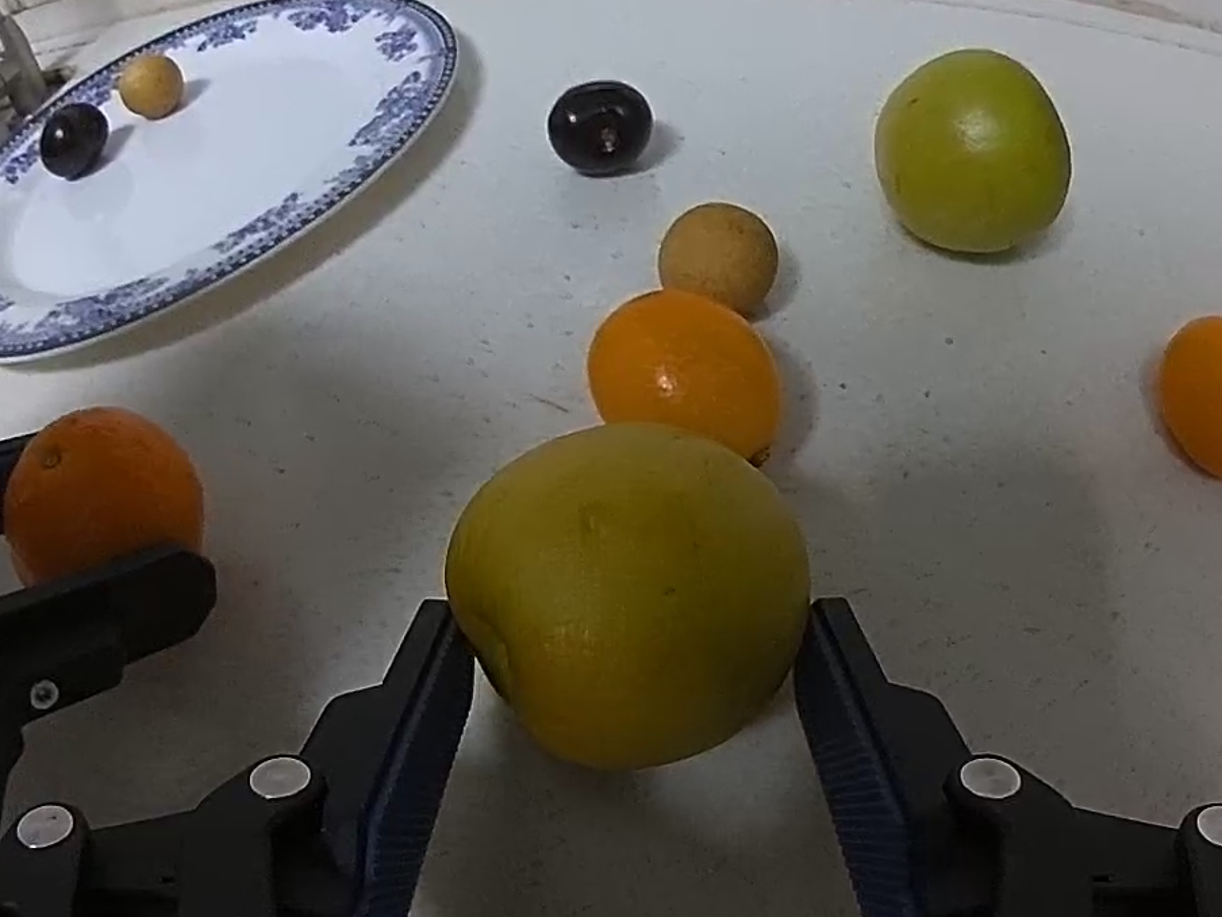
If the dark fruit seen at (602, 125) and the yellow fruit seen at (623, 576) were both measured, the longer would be the yellow fruit.
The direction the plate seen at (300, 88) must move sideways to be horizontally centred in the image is right.
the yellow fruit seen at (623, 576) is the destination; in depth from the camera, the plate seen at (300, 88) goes closer
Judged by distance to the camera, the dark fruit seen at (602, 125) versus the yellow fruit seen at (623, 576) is farther.
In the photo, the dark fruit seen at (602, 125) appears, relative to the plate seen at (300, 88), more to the right.
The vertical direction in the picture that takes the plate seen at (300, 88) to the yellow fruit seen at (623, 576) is down.
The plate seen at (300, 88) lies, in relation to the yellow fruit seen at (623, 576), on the left side of it in the image.
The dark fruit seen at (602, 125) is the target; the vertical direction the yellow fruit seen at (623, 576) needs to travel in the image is up.
